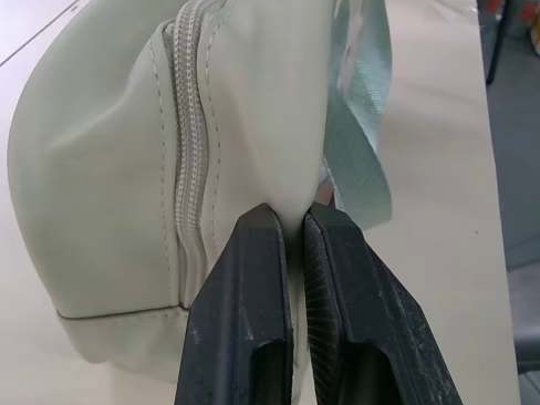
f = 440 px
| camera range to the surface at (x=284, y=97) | 9.4 cm. |
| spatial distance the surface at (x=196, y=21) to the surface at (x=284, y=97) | 2.8 cm. |
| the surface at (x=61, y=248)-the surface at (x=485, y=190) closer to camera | The surface at (x=61, y=248). |
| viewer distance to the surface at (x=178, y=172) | 10.7 cm. |
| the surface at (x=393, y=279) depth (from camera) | 7.2 cm. |
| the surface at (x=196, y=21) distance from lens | 9.8 cm. |
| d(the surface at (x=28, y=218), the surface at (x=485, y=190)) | 26.9 cm. |
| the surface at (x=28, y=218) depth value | 11.1 cm. |
